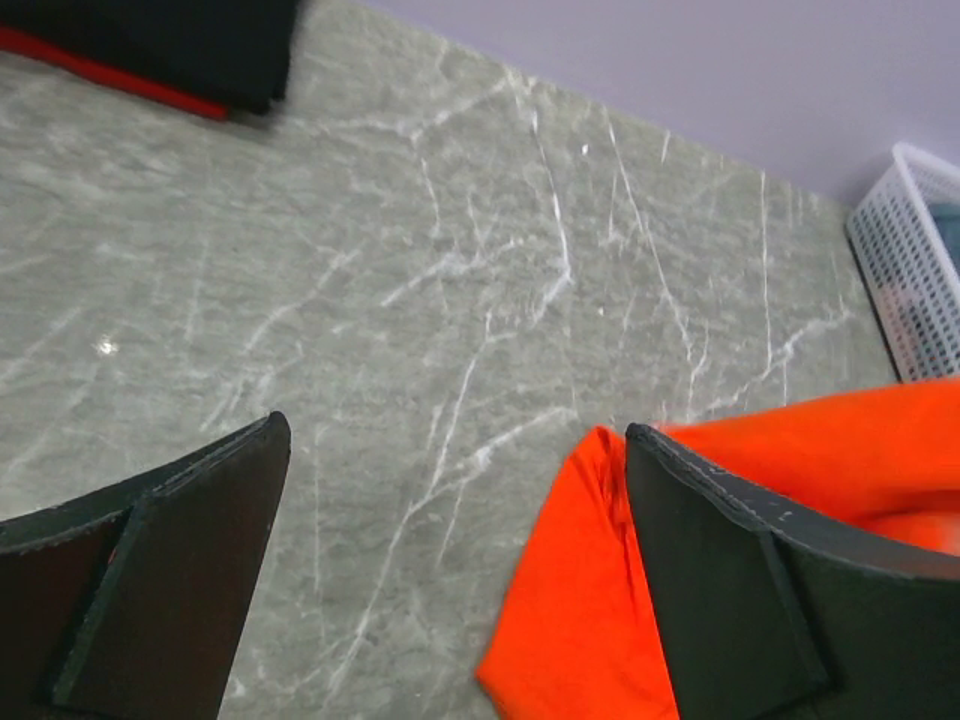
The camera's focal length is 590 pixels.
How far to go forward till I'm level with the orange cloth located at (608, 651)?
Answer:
Roughly 0.6 inches
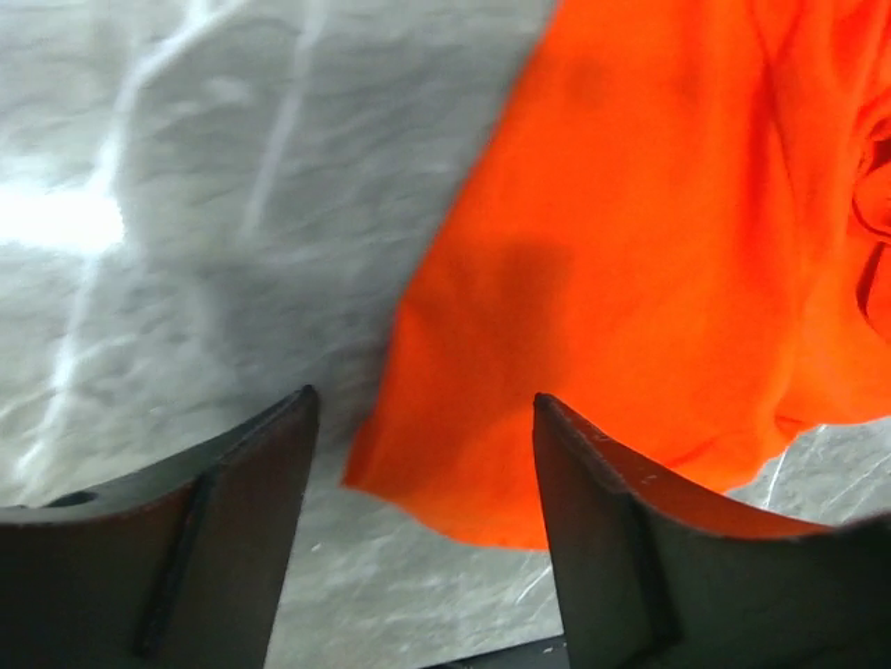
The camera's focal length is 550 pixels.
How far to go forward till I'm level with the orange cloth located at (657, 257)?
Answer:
Roughly 1.6 inches
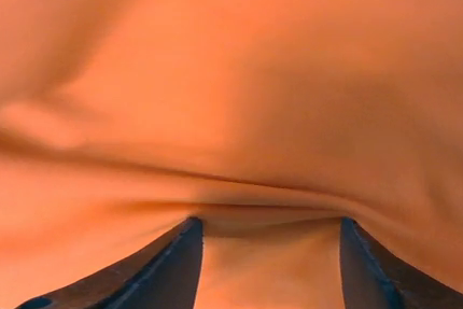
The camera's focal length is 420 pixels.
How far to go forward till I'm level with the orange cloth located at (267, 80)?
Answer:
Roughly 1.0 inches
